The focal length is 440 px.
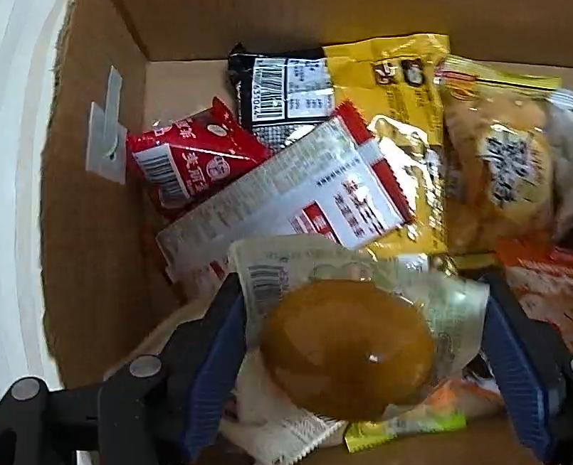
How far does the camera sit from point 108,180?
178mm

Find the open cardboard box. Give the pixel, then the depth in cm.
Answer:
(188,9), 16.9 cm

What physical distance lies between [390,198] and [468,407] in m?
0.15

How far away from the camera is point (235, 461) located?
215 millimetres

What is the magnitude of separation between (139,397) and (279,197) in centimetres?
12.8

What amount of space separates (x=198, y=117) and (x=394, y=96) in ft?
0.32

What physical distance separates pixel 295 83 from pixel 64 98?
11.1cm

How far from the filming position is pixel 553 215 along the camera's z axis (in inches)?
8.21

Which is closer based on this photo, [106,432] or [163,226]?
[106,432]

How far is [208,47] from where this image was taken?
0.676 feet

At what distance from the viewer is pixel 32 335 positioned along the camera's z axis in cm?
22.3

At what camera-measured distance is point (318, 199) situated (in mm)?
184

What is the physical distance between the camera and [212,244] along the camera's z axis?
202 mm

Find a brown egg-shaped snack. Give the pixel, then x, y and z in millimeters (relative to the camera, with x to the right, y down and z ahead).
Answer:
(349, 350), at (14, 28, 99)

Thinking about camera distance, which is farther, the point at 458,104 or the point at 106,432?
the point at 458,104

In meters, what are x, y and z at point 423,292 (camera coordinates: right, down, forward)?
(0.034, 0.016, 0.105)

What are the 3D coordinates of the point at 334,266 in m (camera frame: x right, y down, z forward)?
(0.012, 0.009, 0.112)

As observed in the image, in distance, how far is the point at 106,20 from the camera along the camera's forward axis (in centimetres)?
15.5
